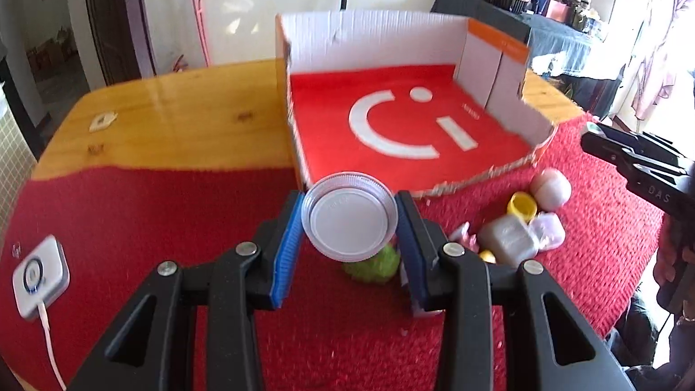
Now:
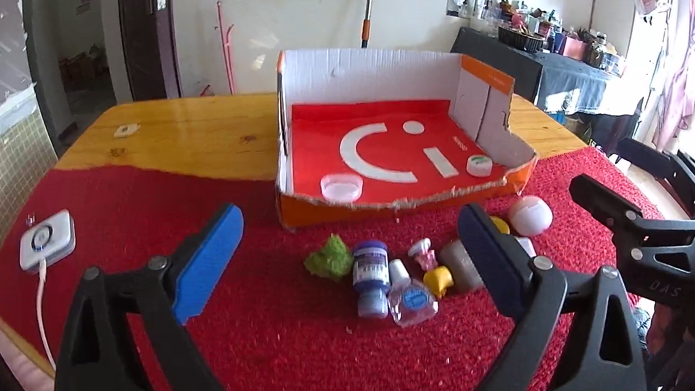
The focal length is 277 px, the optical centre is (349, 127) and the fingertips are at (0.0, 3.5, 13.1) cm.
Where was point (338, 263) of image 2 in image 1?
[385, 264]
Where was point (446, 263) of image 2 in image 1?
[488, 247]
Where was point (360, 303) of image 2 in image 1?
[414, 304]
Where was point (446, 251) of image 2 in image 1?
[485, 234]
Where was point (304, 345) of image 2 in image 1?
[361, 358]
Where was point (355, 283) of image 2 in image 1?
[405, 283]
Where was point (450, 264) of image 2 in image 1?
[492, 247]
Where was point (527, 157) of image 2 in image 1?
[546, 130]
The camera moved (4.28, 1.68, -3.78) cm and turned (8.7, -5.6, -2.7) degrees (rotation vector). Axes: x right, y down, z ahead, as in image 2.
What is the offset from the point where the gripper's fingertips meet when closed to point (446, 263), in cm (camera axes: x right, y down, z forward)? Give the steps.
In image 1: (488, 247)
Lens distortion: too large to triangulate
Estimated depth ≈ 19.4 cm
Right of the camera ≈ 7.8 cm
Down from the camera ≈ 11.0 cm
Offset = (right, down, depth) − fingertips = (7.8, 11.0, 19.4) − (0.0, 3.5, 13.1) = (7.8, 7.5, 6.3) cm
Is that point where the fingertips would close? no
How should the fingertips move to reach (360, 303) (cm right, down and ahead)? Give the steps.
In image 1: (414, 304)
Lens distortion: too large to triangulate
Estimated depth ≈ 16.5 cm
Right of the camera ≈ 0.7 cm
Down from the camera ≈ 12.2 cm
Offset = (right, down, depth) − fingertips = (0.7, 12.2, 16.5) − (0.0, 3.5, 13.1) = (0.7, 8.7, 3.4) cm
Is that point where the fingertips would close? no
